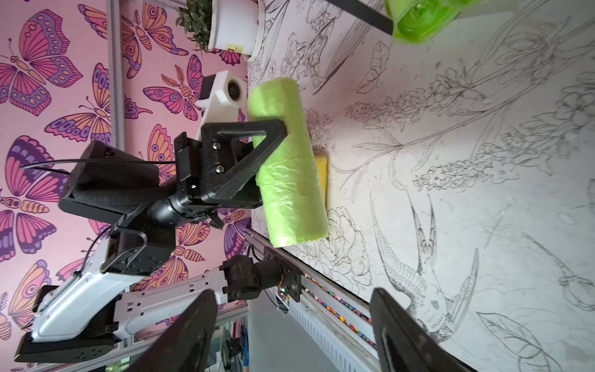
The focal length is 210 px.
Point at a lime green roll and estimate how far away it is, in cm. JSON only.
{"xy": [288, 181], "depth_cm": 16.8}
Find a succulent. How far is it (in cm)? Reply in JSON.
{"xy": [193, 19], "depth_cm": 54.4}
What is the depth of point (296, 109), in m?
0.180
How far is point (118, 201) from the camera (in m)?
0.201
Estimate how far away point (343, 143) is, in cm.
34.7
